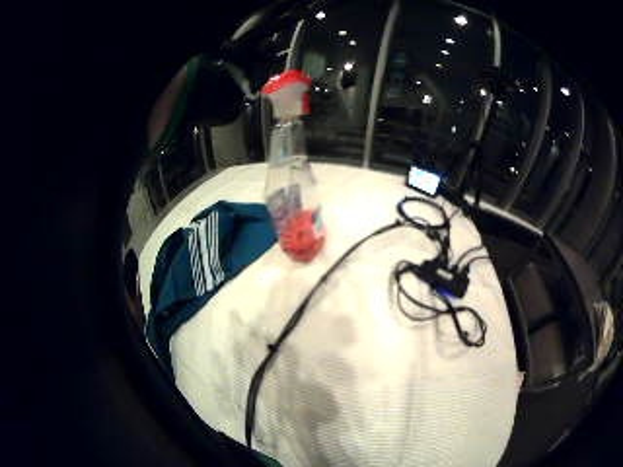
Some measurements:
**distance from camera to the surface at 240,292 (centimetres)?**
19.8 cm

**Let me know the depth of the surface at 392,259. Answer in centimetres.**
29.3 cm

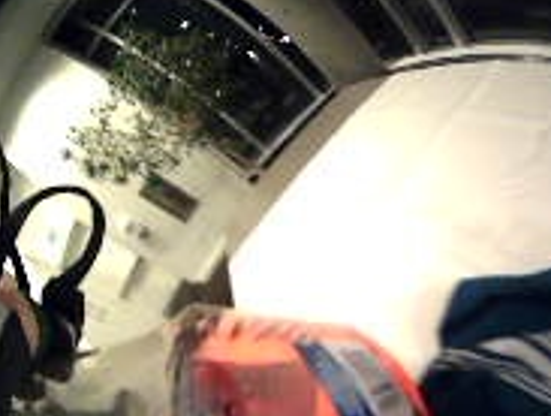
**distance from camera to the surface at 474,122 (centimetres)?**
34.6 cm

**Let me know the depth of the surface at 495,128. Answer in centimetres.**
29.9 cm

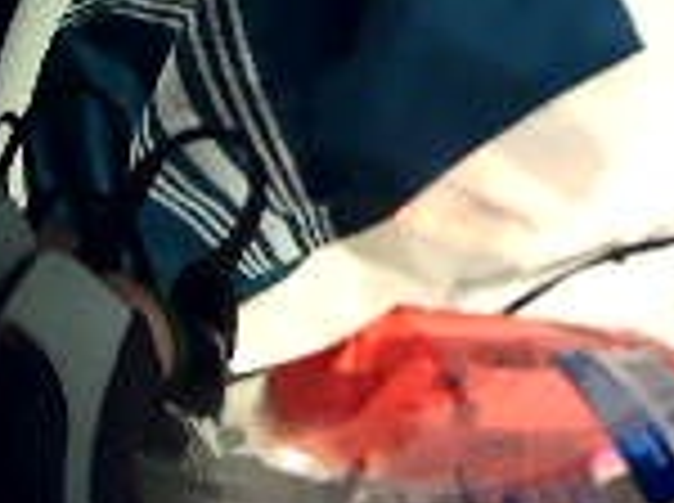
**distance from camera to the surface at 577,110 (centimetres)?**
16.2 cm

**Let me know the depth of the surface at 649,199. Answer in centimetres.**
17.3 cm

